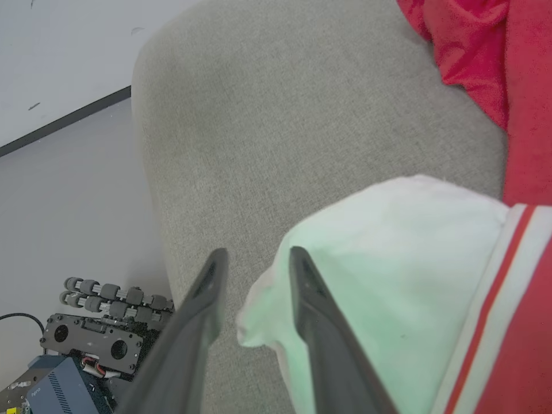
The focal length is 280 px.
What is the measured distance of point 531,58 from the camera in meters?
0.16

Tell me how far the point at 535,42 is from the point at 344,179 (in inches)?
5.01

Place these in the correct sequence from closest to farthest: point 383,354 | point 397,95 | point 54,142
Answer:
point 383,354
point 397,95
point 54,142

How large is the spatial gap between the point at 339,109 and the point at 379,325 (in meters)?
0.14

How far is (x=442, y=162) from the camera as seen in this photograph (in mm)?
167

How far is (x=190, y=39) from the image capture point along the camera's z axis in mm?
253

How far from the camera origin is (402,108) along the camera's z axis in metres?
0.19

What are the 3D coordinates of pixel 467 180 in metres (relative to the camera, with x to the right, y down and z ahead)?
(0.102, -0.014, 0.158)

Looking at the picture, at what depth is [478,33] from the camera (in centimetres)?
16.6

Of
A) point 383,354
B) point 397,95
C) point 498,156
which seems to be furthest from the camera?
point 397,95

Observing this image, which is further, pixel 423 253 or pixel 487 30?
pixel 487 30

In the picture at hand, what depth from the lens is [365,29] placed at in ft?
0.73

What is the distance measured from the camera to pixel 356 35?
22.1cm

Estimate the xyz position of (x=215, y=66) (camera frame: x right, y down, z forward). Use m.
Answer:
(-0.051, -0.119, 0.235)

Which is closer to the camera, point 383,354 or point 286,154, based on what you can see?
point 383,354

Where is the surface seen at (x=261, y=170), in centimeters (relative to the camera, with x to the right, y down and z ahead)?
(-1.0, -2.4, 19.1)

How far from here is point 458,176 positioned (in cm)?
16.1

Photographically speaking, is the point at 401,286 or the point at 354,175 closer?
the point at 401,286

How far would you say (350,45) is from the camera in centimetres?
21.8

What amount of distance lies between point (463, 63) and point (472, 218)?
103 millimetres

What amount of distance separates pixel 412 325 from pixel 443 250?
38 mm

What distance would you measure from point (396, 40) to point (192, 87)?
0.16 meters

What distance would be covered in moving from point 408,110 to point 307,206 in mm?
90
